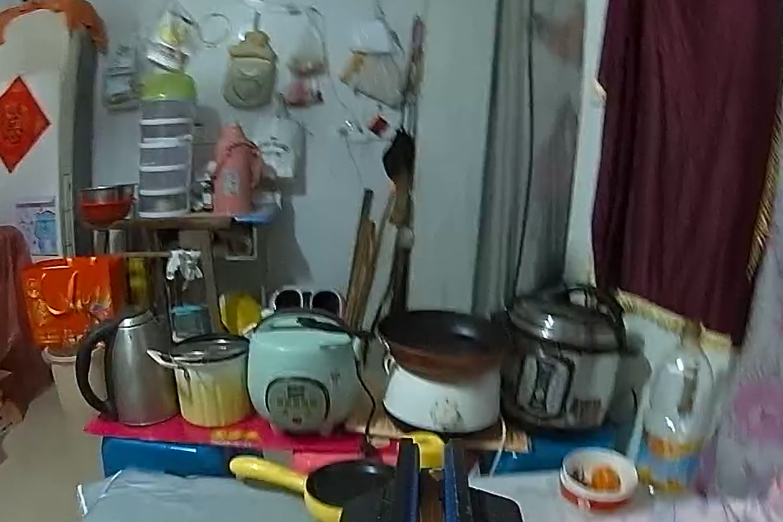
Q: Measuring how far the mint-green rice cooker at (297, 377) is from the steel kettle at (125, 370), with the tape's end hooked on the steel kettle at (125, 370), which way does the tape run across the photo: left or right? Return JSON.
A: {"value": "right"}
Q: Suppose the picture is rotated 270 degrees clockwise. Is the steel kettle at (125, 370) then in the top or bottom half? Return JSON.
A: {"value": "bottom"}
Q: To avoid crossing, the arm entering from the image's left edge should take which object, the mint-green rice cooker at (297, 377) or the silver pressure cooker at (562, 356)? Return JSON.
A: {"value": "the mint-green rice cooker"}
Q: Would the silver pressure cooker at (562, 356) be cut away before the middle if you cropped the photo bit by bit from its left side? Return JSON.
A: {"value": "no"}
